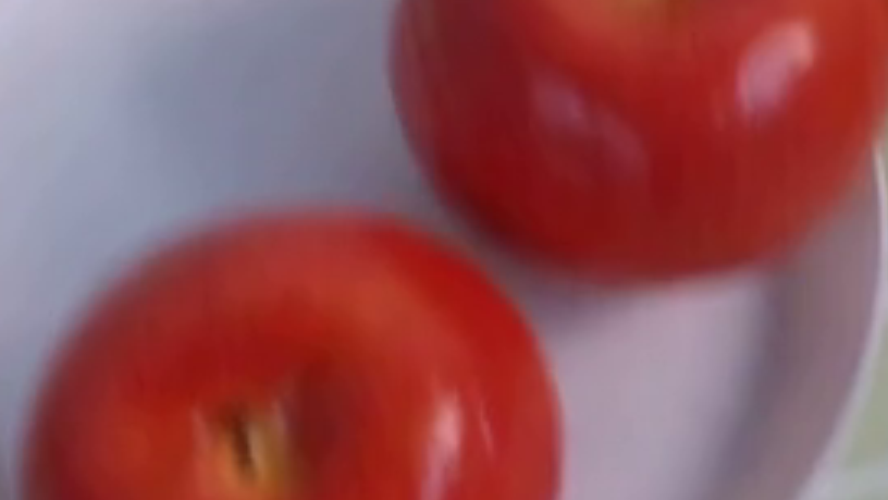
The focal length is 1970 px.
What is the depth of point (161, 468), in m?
0.270
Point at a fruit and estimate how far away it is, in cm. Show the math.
Location: (292, 449)
Edges: (24, 462), (559, 462)
Apparent size = 559 - 24 = 535 px
Physical size ≈ 7.6 cm
Distance from the camera = focal length × physical size / apparent size = 1970 × 7.6 / 535 = 28.0 cm
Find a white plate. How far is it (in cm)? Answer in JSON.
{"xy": [135, 50], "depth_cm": 36.7}
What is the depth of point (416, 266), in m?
0.281
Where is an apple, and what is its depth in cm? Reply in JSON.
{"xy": [648, 24], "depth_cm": 28.5}
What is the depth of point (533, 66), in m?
0.285
